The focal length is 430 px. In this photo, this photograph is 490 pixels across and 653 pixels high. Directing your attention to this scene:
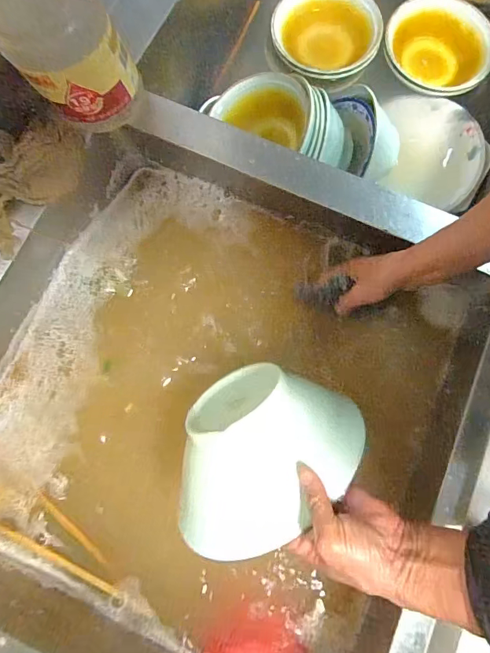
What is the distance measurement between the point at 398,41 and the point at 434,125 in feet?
0.580

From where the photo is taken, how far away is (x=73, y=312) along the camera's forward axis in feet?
1.906

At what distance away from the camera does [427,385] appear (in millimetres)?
533

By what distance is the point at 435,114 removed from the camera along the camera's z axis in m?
0.684

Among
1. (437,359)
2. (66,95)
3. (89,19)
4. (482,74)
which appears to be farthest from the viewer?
(482,74)

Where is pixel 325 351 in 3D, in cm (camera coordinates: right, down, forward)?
(11.1, 2.5, 56.2)

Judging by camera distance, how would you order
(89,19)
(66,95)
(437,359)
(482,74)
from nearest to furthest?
(89,19) → (66,95) → (437,359) → (482,74)

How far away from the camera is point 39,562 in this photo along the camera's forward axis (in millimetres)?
565

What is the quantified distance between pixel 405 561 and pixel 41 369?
46.4 cm

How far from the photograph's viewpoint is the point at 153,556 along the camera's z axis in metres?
0.556

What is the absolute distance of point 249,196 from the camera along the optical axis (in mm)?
576

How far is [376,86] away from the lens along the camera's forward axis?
682 mm

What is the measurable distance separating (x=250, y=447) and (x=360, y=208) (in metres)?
0.280

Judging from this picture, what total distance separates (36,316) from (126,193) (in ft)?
0.664

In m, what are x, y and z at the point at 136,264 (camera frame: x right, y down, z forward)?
(-0.139, -0.090, 0.575)

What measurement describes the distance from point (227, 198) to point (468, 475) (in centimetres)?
43.8

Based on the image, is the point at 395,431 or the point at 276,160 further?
the point at 395,431

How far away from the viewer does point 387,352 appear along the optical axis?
548mm

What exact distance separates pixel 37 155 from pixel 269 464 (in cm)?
39.1

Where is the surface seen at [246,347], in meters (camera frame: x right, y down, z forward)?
(0.007, 0.019, 0.568)

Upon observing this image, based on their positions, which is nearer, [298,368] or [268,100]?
[298,368]

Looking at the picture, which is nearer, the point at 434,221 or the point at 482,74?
the point at 434,221

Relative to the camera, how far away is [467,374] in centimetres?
51.8
